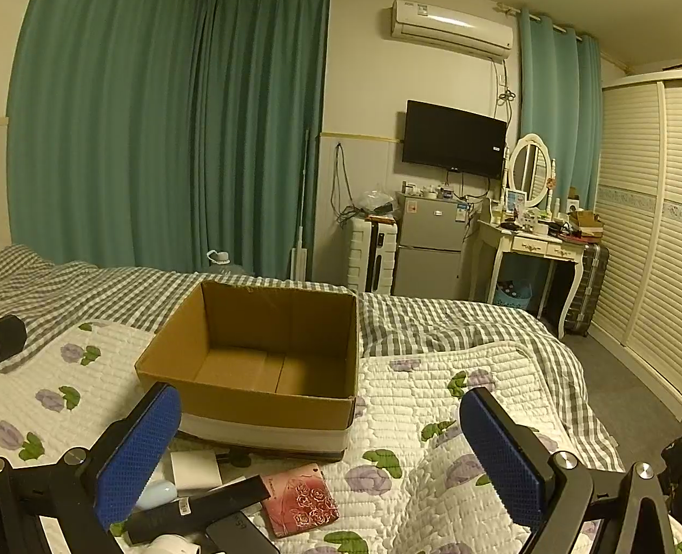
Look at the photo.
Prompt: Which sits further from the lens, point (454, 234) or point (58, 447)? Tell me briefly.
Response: Point (454, 234), I'd say.

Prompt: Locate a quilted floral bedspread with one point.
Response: (430, 403)

